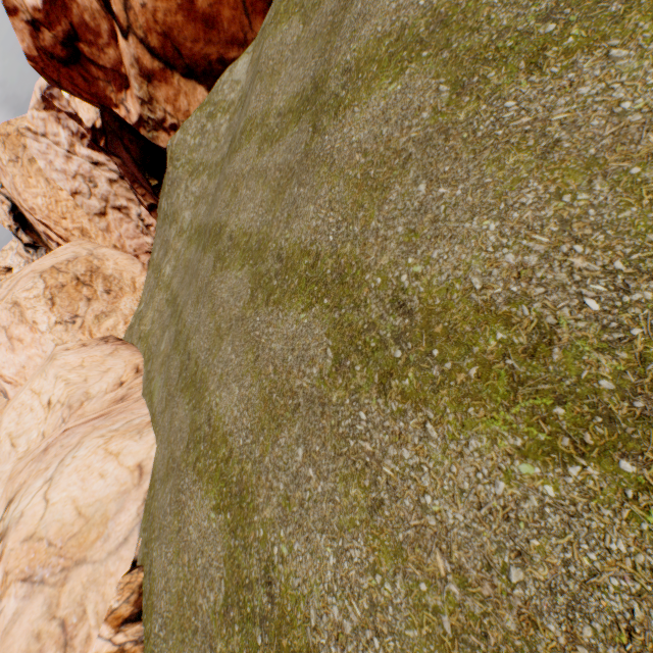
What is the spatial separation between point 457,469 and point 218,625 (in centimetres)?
355

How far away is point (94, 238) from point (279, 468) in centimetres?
6444

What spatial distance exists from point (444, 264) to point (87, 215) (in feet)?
215

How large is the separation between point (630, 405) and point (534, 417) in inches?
18.8

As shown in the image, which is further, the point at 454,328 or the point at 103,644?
the point at 103,644

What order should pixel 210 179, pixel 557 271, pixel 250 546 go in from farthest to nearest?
pixel 210 179, pixel 250 546, pixel 557 271

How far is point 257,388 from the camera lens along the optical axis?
4.76 metres

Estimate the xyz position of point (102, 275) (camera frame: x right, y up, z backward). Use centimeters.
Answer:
(-1676, 378, -2444)

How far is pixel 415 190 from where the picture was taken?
11.3 ft

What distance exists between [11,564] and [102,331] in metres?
18.1

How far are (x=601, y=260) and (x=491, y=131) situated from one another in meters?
1.63

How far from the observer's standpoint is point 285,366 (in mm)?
4340

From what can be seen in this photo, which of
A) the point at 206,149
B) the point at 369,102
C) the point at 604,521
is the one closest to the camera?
the point at 604,521

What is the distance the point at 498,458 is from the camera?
2.17m

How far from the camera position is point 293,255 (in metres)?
5.16

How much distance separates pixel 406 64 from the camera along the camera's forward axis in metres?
4.06

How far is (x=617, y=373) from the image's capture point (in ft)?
6.27

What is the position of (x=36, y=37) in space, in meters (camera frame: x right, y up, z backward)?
(-17.11, 17.05, -19.25)

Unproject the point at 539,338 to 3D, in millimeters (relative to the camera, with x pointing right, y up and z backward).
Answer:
(1439, -79, -2209)

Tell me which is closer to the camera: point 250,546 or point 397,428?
point 397,428

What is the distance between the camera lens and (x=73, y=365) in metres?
15.6

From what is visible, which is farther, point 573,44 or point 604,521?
point 573,44

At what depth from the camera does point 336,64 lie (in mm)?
5695
